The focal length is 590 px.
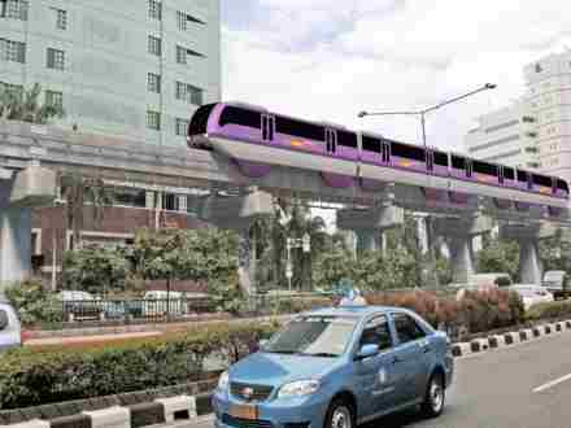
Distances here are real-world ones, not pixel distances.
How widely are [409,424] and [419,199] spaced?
28.7 metres

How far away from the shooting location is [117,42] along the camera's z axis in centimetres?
4903

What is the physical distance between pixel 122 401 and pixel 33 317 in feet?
42.2

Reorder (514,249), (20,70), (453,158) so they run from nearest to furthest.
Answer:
(453,158) < (20,70) < (514,249)

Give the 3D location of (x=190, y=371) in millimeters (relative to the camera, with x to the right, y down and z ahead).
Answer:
(-1550, 2561, 9553)

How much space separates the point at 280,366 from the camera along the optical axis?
657 centimetres

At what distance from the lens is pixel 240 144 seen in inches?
936

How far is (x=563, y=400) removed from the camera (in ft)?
29.4

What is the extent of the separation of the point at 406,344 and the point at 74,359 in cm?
446

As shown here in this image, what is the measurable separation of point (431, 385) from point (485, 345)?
9.53 metres

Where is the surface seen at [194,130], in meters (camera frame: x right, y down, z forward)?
(-3.70, -3.38, 23.78)

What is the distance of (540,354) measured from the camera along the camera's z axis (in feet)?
48.3

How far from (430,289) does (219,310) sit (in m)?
10.3

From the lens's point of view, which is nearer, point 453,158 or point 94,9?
point 453,158

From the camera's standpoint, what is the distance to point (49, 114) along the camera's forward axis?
39.6 meters

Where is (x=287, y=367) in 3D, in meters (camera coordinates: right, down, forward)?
(0.02, 1.69, 6.50)

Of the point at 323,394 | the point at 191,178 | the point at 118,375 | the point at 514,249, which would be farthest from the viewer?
the point at 514,249

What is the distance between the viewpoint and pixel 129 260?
28592 mm

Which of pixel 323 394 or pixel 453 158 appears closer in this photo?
pixel 323 394

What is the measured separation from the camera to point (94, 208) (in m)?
41.4

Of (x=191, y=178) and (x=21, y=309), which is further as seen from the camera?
(x=191, y=178)

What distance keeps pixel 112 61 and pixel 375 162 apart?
28.5 meters

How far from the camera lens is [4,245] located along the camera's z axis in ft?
67.1
